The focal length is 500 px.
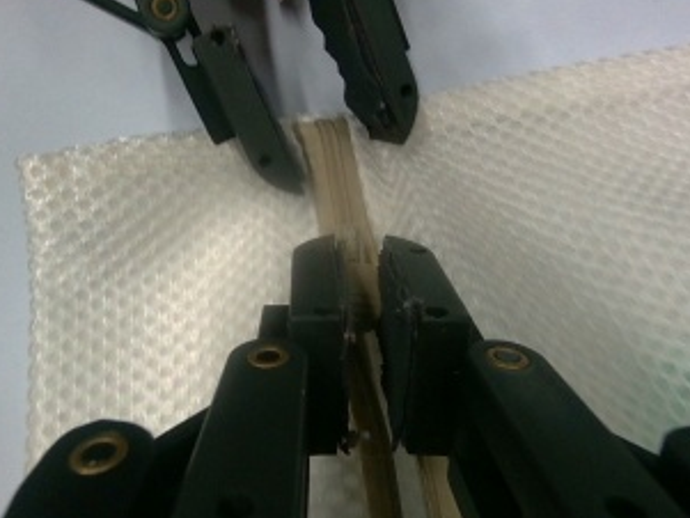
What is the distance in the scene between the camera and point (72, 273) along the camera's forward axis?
0.345ft

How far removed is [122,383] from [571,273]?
96 mm

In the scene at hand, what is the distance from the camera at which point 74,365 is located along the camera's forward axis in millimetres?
99

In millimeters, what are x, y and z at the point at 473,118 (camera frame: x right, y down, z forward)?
(33, -36, 131)

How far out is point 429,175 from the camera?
0.122 m

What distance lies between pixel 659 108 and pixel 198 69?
0.113 m

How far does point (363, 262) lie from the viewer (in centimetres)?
10.6

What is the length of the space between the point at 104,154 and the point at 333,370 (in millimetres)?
77

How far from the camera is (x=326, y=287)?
7.7 cm

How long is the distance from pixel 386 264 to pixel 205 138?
0.218 ft

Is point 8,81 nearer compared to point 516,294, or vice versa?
point 516,294

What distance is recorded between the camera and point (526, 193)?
0.385ft

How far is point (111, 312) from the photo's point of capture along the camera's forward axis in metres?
0.104

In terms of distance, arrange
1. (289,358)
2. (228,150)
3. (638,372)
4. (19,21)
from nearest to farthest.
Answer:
1. (289,358)
2. (638,372)
3. (228,150)
4. (19,21)

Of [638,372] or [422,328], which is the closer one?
[422,328]

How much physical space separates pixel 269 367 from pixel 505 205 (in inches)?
2.94

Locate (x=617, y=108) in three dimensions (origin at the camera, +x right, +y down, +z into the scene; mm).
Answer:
(67, -37, 128)

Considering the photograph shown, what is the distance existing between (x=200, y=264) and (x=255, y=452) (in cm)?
6.7

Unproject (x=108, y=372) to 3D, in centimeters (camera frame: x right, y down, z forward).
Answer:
(-4.9, 2.4, 10.0)

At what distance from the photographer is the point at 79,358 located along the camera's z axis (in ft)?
0.328

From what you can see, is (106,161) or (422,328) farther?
(106,161)

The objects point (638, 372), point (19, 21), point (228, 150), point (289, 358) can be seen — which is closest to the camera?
point (289, 358)

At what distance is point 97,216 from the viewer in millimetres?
107
